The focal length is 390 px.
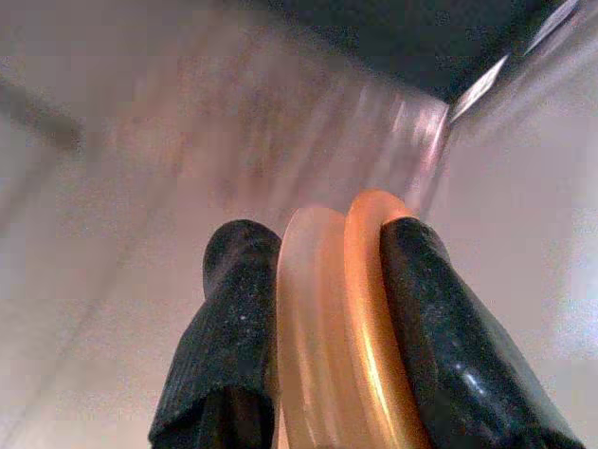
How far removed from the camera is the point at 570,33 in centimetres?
49.2

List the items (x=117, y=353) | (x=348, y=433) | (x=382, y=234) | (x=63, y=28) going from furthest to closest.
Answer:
(x=63, y=28)
(x=117, y=353)
(x=382, y=234)
(x=348, y=433)

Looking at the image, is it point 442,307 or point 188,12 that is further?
point 188,12

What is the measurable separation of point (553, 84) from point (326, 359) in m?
0.56

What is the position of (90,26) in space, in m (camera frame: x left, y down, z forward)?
(0.431, -0.410, 0.798)

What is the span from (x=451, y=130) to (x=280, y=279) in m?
0.80

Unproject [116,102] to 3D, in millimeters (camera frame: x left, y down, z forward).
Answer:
(366, -243, 773)

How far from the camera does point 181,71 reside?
79.0 centimetres

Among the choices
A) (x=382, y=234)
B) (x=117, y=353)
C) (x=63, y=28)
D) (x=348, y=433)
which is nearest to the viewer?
(x=348, y=433)

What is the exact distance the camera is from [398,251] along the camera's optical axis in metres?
0.07

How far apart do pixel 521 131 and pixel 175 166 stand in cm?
58.0

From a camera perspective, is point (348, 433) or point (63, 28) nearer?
point (348, 433)

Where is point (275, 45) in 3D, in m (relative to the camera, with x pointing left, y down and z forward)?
(0.051, -0.384, 0.827)

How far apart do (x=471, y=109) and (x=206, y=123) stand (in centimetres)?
51.6

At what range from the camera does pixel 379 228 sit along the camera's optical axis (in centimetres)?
8.8

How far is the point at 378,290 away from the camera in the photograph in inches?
2.84

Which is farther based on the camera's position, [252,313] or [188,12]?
[188,12]

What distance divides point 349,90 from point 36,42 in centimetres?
65.5

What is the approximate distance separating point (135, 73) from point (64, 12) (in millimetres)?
205

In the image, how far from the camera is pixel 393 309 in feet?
0.22

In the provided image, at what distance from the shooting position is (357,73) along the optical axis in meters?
0.84

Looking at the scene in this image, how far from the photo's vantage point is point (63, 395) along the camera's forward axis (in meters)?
0.63

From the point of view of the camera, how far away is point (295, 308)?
0.07 m
